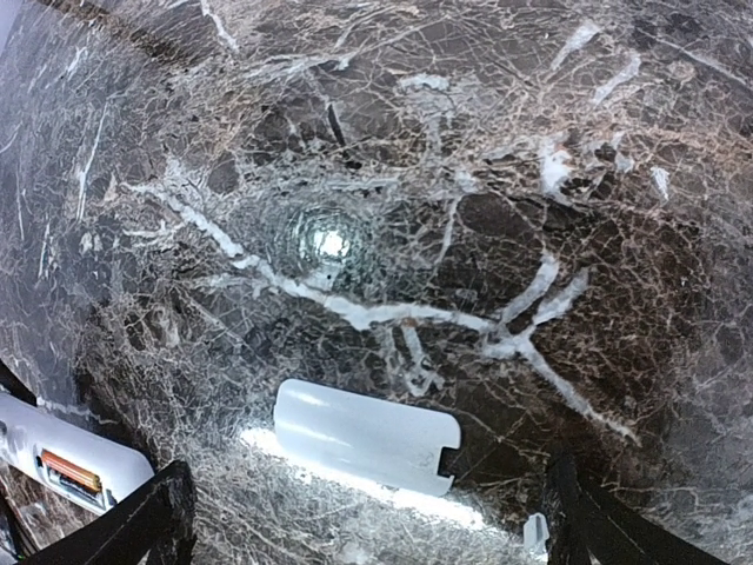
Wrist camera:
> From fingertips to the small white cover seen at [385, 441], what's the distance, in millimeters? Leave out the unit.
20
